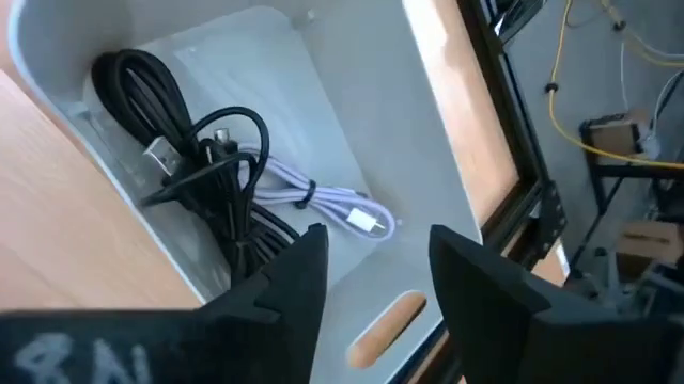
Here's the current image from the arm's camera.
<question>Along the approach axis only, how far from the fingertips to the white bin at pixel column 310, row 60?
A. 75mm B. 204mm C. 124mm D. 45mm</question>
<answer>C. 124mm</answer>
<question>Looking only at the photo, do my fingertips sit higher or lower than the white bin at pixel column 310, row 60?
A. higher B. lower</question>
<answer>B. lower</answer>
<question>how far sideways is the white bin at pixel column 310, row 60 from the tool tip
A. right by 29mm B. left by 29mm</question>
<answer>B. left by 29mm</answer>
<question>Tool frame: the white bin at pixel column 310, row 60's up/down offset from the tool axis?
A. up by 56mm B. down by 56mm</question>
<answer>A. up by 56mm</answer>
